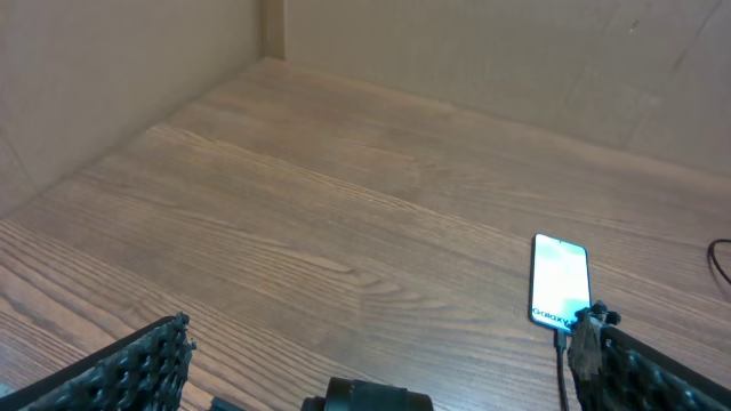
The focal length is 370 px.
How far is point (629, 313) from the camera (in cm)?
48.2
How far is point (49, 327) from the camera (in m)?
0.397
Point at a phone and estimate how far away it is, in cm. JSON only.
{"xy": [560, 272], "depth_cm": 51.3}
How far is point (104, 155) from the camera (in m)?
0.609
